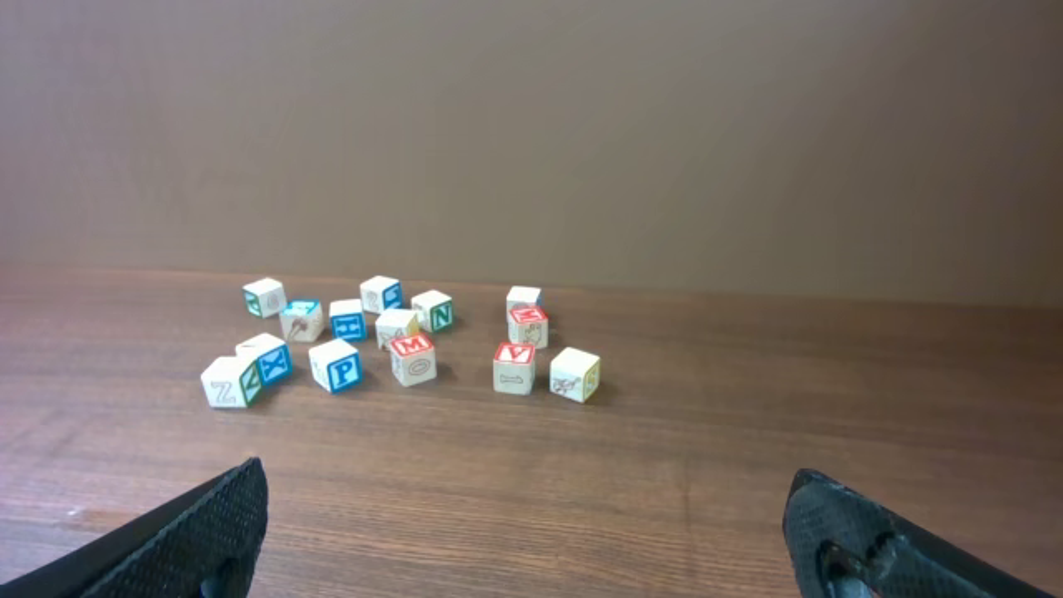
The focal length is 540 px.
From the image, the width of the red-faced cube at (411,349) is estimated at 3 cm.
Measured from the camera, the pale wooden letter cube at (515,356) is 44 cm away.
The camera sees the red-faced cube at (411,349) at a depth of 45 cm.
